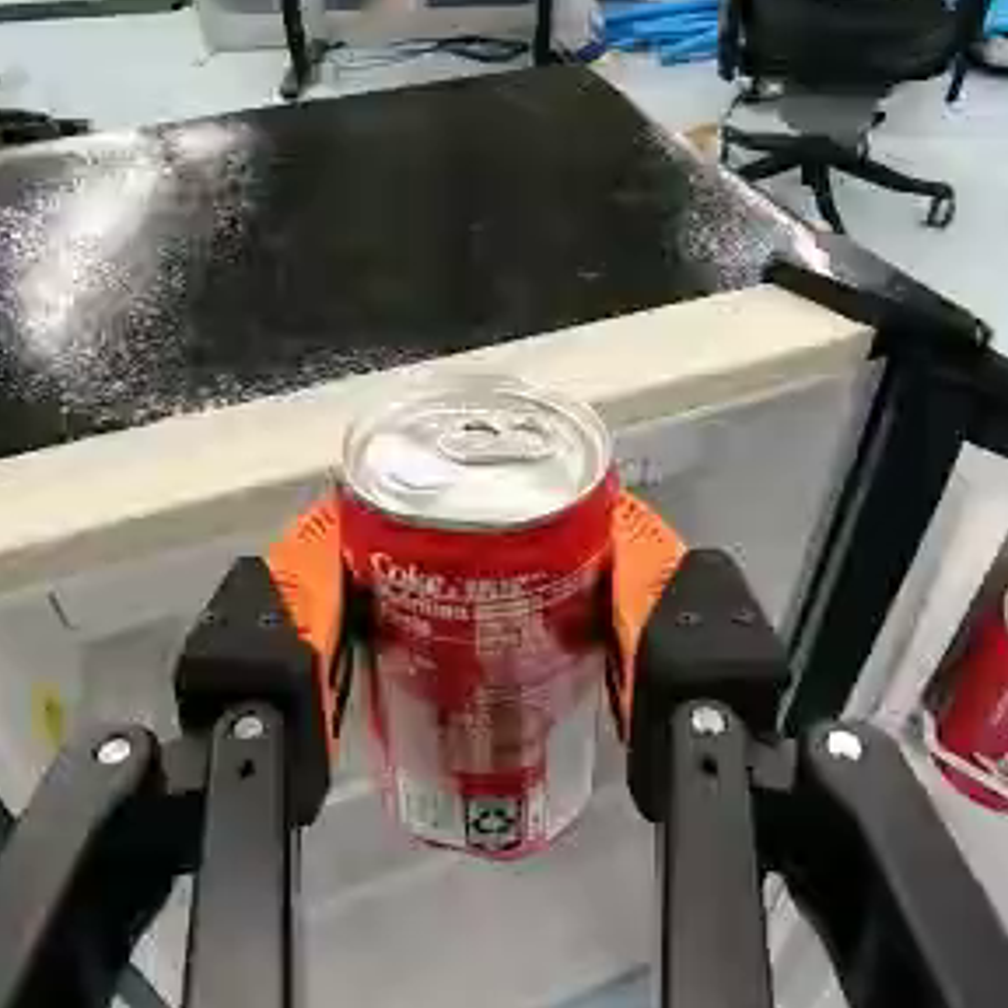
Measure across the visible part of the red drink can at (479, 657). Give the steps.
Physical span ~ 11.0 cm
Edges: (479, 379), (479, 852)
Apparent span = 852 - 379 = 473 px
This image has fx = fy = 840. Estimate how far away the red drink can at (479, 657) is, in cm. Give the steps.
Depth = focal length * physical span / apparent span = 840 * 11.0 / 473 = 19.5 cm
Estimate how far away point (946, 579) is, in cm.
34.7
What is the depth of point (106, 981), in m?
0.11
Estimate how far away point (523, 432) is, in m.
0.17
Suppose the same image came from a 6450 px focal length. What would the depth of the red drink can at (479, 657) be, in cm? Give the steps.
Depth = focal length * physical span / apparent span = 6450 * 11.0 / 473 = 150.0 cm
